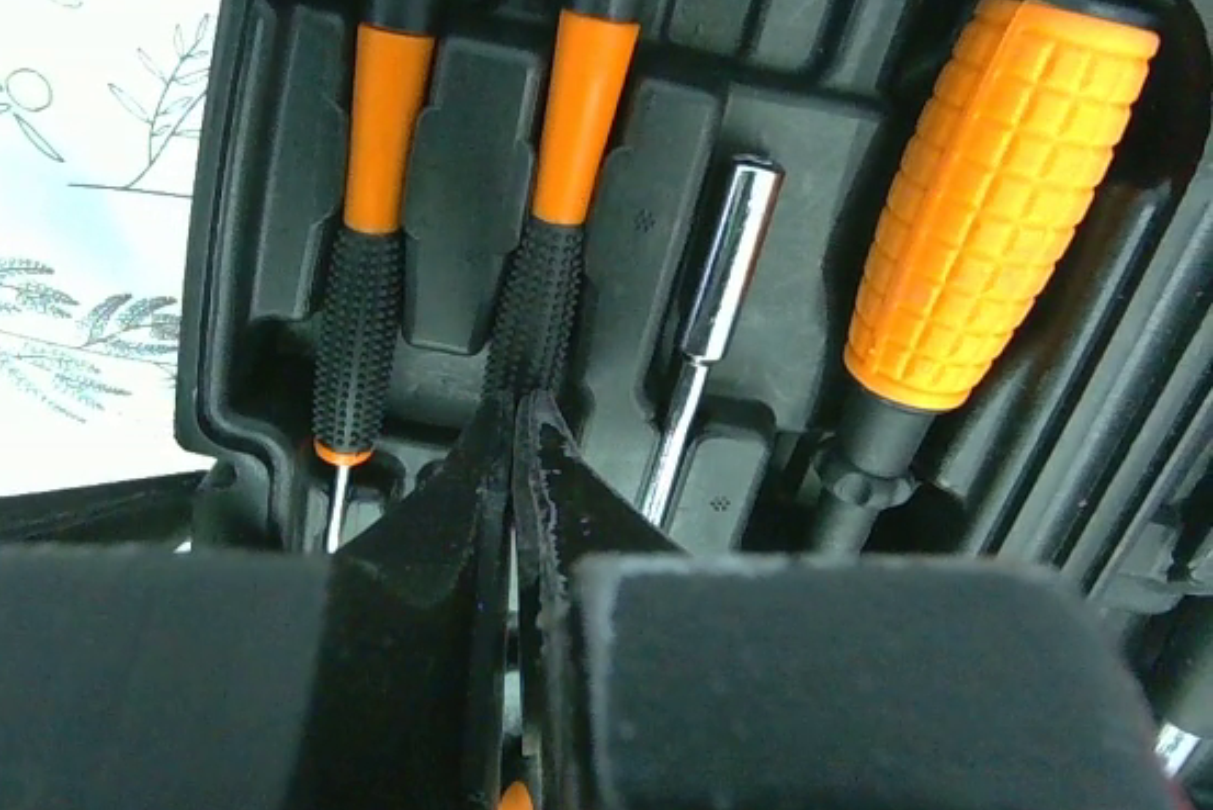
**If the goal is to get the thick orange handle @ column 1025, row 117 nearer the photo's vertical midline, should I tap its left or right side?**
Right.

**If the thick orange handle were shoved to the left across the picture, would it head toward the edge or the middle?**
The middle.

